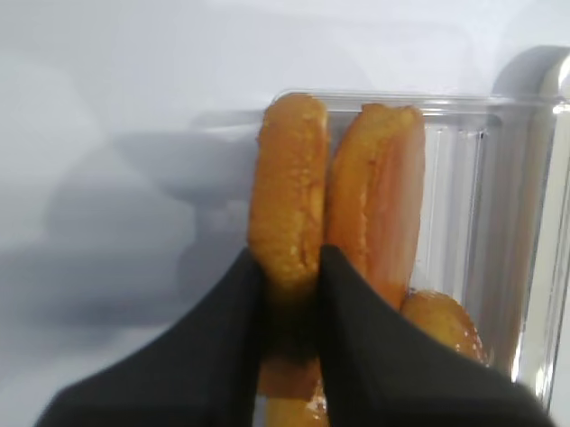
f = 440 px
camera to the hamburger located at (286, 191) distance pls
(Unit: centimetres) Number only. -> 10.9
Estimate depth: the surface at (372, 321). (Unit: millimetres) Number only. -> 80
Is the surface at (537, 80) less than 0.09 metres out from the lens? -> no
